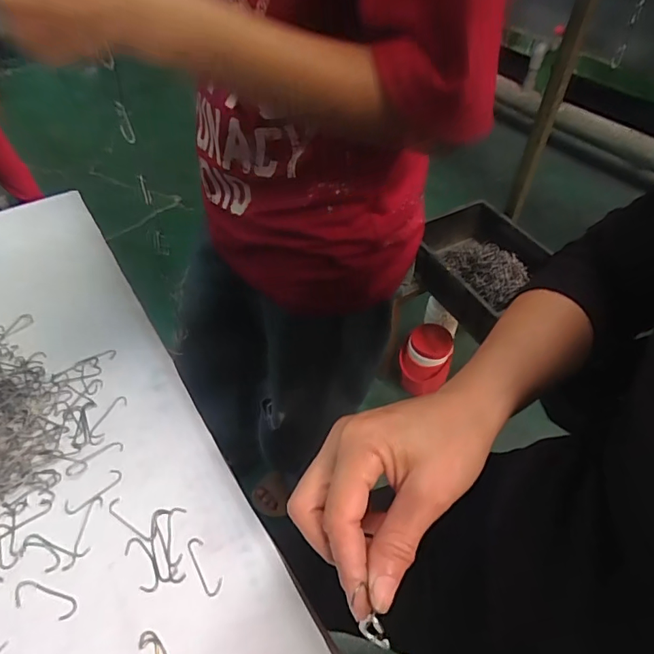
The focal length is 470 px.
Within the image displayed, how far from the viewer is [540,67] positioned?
2.22 meters

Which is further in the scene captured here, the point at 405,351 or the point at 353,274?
the point at 405,351

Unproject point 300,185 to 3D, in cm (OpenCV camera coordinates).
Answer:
(-2.6, -13.9, 46.3)

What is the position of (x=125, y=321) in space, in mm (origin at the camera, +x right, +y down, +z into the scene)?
(-204, -5, 478)

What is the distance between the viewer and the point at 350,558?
0.700ft

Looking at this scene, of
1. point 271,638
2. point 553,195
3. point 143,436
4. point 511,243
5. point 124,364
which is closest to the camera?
point 271,638

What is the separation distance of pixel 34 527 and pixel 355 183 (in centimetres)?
39.0

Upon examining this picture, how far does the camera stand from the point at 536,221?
198.8 cm

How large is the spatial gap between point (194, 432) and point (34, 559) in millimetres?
138

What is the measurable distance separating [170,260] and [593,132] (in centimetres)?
169.2

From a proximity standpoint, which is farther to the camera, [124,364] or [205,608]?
[124,364]

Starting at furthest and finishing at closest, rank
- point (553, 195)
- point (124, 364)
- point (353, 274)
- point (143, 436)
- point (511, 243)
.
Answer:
point (553, 195)
point (511, 243)
point (353, 274)
point (124, 364)
point (143, 436)

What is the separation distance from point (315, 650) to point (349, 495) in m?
0.15

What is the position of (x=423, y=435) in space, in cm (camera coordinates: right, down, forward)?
(4.7, 5.3, 23.0)

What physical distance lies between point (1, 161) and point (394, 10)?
1.80 m

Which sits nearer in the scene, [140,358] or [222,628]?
[222,628]

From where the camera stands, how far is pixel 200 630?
30.5cm

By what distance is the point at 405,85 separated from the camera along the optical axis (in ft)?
1.14

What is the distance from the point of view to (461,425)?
24.1cm

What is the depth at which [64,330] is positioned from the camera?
0.47 metres

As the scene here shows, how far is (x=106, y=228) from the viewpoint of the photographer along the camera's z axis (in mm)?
2175

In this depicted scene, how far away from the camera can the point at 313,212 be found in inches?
18.83

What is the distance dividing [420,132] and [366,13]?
103mm
